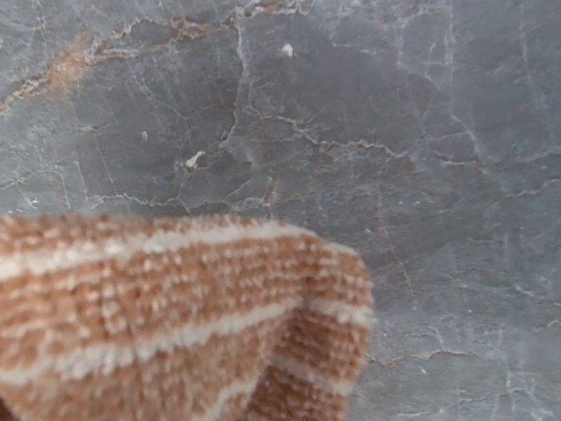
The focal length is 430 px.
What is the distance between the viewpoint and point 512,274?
186 millimetres

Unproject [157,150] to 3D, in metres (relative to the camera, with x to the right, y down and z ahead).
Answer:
(-0.045, -0.021, 0.156)

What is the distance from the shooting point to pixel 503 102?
0.185 metres

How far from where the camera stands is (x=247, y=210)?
164mm

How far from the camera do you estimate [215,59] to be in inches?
6.34

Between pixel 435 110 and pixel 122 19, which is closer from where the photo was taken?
pixel 122 19

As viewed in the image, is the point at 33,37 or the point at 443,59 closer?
the point at 33,37

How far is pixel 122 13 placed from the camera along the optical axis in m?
0.153

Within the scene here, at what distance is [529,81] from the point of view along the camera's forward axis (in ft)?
0.613

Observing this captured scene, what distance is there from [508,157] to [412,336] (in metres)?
0.067

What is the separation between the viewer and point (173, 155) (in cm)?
15.7

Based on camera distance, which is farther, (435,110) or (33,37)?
(435,110)

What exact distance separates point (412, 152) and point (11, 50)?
0.149 meters

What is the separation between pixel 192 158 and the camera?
159 mm

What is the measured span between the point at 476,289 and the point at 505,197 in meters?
0.031

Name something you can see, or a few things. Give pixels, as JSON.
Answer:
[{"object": "striped cloth", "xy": [122, 354]}]

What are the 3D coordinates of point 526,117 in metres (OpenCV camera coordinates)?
(0.079, -0.028, 0.187)

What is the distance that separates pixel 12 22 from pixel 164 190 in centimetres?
8.0
